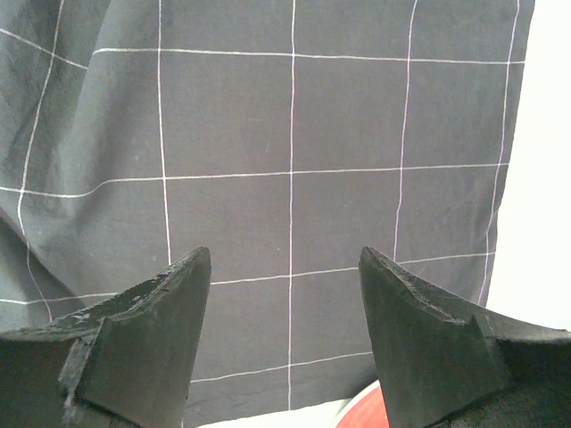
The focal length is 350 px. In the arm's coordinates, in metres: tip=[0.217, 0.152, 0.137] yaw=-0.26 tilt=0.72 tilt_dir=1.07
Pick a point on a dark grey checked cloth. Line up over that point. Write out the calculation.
Dark grey checked cloth: at (284, 135)
Where the gripper would land: (251, 202)
Error right in the image: about 0.027 m
Error up in the image: about 0.052 m
Image right, in the arm's axes = (cos(yaw), sin(yaw)) = (cos(-0.26), sin(-0.26)) = (0.966, -0.257)
Image up, in the arm's axes = (-sin(yaw), cos(yaw)) = (0.257, 0.966)
Move = error right * image right + error up * image up = 0.027 * (0.966, -0.257) + 0.052 * (0.257, 0.966) = (0.039, 0.043) m
Target = tip + move = (0.217, 0.152) + (0.039, 0.043) = (0.256, 0.195) m
Length of the move = sqrt(0.039^2 + 0.043^2) = 0.058 m
Lined up to begin with (within 0.02 m)? 0.058 >= 0.02, so no
